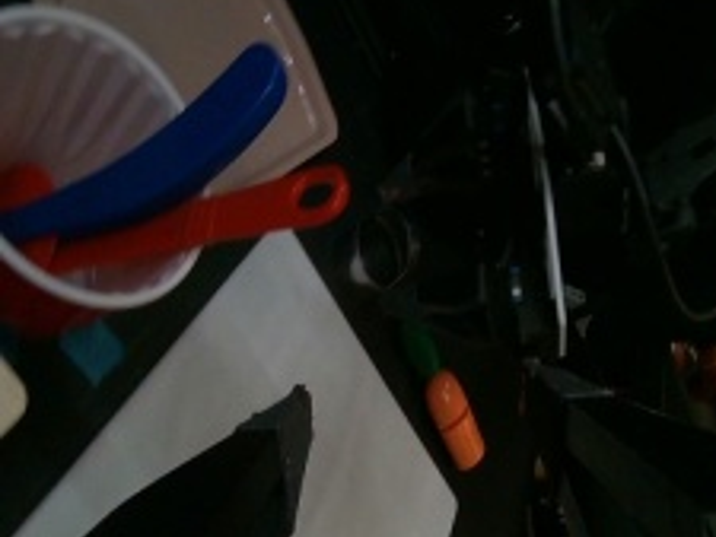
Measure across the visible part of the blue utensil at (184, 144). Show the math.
Real span ~ 12.7 cm
Edges: (49, 236), (284, 78)
Span in the image = sqrt((284 - 49)**2 + (236 - 78)**2) = 283 px
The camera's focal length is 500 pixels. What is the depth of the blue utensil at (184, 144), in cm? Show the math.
Depth = focal length * real span / span in the image = 500 * 12.7 / 283 = 22.4 cm
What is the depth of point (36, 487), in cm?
25.3
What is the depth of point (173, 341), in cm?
32.5
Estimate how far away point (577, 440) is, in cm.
11.3
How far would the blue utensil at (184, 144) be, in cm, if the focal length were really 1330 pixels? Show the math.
Depth = focal length * real span / span in the image = 1330 * 12.7 / 283 = 59.7 cm
